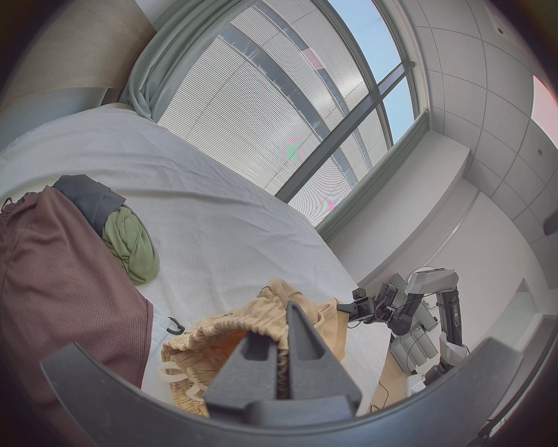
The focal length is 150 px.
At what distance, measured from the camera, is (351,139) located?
1.401m

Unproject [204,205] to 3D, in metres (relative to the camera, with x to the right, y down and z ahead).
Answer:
(-0.244, -0.061, 0.466)

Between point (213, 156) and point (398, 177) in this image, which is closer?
point (213, 156)

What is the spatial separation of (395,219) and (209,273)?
223.4cm

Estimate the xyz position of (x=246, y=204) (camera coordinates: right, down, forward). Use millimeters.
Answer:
(-157, -97, 741)

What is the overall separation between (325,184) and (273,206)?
880mm

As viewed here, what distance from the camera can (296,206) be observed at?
168.3 cm

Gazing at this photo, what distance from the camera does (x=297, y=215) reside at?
1487 mm

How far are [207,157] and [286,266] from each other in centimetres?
85.0

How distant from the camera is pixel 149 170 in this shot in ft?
1.201

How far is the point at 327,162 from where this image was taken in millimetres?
1474

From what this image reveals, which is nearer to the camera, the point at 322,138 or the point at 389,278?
the point at 322,138

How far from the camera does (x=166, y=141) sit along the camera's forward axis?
59.6 cm

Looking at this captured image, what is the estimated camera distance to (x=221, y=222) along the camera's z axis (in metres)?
0.466

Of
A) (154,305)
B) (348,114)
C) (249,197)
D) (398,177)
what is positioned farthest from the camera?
(398,177)

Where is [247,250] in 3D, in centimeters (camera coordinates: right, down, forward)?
(-9.5, 8.3, 46.1)

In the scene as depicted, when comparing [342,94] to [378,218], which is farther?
[378,218]

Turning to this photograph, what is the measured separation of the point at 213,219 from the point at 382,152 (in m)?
2.305

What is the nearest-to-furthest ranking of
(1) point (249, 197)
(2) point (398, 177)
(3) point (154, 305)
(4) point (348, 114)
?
1. (3) point (154, 305)
2. (1) point (249, 197)
3. (4) point (348, 114)
4. (2) point (398, 177)

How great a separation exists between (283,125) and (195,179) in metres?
0.949

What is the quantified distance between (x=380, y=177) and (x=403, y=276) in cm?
158.2

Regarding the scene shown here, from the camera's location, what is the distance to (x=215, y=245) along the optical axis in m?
0.376

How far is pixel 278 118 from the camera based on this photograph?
1.076m
